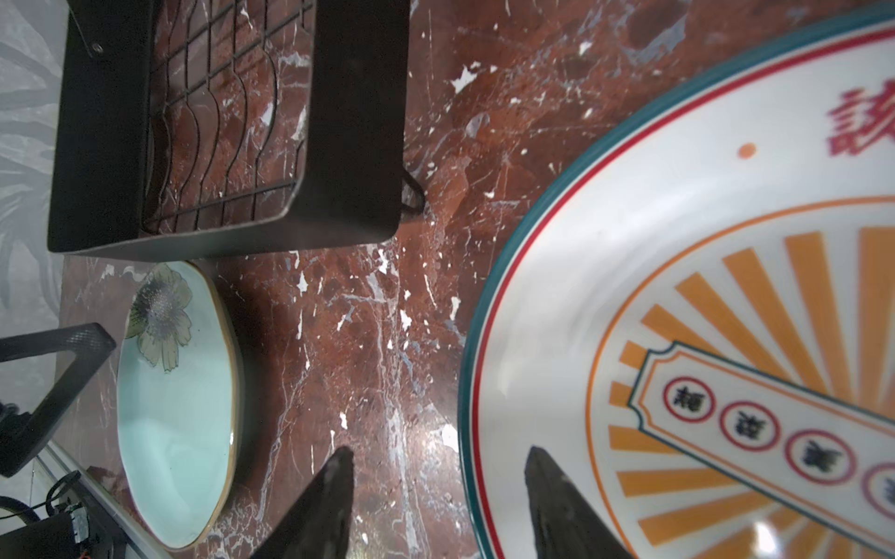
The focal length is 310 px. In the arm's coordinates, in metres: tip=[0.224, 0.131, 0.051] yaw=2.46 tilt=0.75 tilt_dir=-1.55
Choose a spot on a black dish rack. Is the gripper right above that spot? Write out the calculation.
Black dish rack: at (169, 187)
Where the gripper would land: (473, 433)
Gap right in the picture ≈ -0.331 m
Gap up in the picture ≈ 0.153 m
Picture right, in the arm's axes = (cos(yaw), sin(yaw)) = (cos(2.46), sin(2.46)) = (-0.777, 0.630)
Picture up, in the arm's axes = (-sin(yaw), cos(yaw)) = (-0.630, -0.777)
Move = gap right × picture right + gap up × picture up = -0.331 × (-0.777, 0.630) + 0.153 × (-0.630, -0.777) = (0.161, -0.327) m
Target = tip + move = (0.224, 0.131) + (0.161, -0.327) = (0.385, -0.196) m
Length of the move = √(0.161² + (-0.327)²) = 0.364 m
Lined up (within 0.02 m)? 0.364 ≥ 0.02, so no
